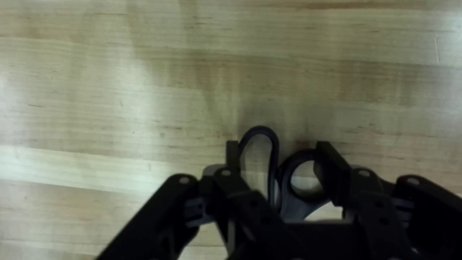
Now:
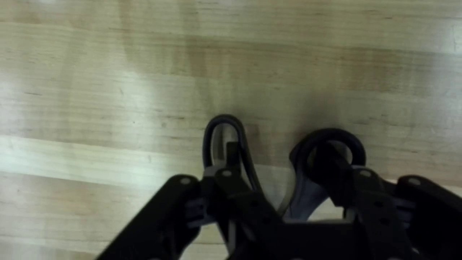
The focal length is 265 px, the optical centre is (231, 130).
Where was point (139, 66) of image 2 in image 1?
[137, 79]
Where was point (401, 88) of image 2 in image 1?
[387, 98]
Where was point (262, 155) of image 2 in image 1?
[257, 163]
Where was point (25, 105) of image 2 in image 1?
[29, 117]
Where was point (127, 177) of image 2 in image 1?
[128, 184]
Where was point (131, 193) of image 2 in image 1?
[133, 199]
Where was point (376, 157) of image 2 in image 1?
[364, 164]
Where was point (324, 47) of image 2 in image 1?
[314, 60]
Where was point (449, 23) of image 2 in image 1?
[433, 36]
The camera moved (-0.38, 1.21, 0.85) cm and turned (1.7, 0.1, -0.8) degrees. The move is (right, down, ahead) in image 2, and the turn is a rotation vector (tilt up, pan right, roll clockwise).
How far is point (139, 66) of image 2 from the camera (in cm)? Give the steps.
Same point in image 1: (137, 79)
Lens distortion: small
Corrected for the turn = (137, 79) rotated by (-1.7, -0.1, 0.8) degrees = (138, 86)
Shift in y = 86 − 66 = 20 px
Pixels from centre = 86 − 130 = -44 px
Depth = (focal length × move down − pixels from centre × move ahead) ÷ shift = (265 × 1.21 − (-44) × 0.85) ÷ 20 = (320.65 − (-37.4)) ÷ 20 = 358.05 ÷ 20 = 17.9 cm
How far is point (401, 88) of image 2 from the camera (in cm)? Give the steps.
Same point in image 1: (387, 98)
Lens distortion: small
Corrected for the turn = (387, 98) rotated by (-1.7, -0.1, 0.8) degrees = (386, 108)
Shift in y = 108 − 88 = 20 px
Pixels from centre = 108 − 130 = -22 px
Depth = (focal length × move down − pixels from centre × move ahead) ÷ shift = (265 × 1.21 − (-22) × 0.85) ÷ 20 = (320.65 − (-18.7)) ÷ 20 = 339.35 ÷ 20 = 17.0 cm
